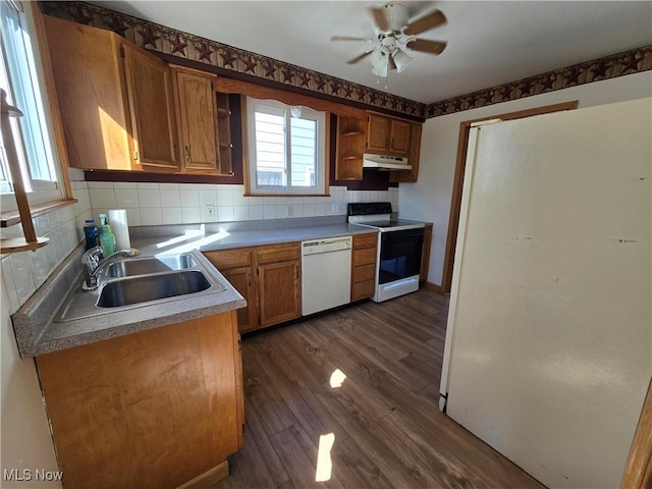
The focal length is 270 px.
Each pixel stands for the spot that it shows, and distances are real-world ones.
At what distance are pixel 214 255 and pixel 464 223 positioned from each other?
1.75m

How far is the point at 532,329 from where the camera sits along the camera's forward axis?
125 centimetres

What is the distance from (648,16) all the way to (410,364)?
2.78m

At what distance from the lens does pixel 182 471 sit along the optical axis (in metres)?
1.15

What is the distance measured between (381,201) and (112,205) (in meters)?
3.02

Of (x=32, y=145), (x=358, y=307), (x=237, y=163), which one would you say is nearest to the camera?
(x=32, y=145)

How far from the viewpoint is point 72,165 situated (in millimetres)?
1595

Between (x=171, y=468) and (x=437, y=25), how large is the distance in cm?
284

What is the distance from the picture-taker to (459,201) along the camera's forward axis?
132 inches

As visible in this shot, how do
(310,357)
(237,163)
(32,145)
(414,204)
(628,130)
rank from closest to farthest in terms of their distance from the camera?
(628,130) → (32,145) → (310,357) → (237,163) → (414,204)

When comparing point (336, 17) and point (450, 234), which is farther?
point (450, 234)

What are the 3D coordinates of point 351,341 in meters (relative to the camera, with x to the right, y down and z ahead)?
(0.23, 0.88, 2.41)

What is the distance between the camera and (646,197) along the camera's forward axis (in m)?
0.93

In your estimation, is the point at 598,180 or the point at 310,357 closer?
the point at 598,180

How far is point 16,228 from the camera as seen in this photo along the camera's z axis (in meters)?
0.85

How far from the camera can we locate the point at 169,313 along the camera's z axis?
39.5 inches

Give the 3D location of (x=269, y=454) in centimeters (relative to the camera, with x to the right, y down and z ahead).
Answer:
(-30, 110, 140)

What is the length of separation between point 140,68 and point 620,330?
2.83m

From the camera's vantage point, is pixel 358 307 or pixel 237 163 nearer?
pixel 237 163

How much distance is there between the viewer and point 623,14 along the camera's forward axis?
65.9 inches

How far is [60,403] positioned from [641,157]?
2144 mm

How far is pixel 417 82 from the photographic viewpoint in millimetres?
2822

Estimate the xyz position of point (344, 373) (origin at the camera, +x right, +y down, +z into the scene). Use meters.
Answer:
(0.14, 0.97, 2.01)
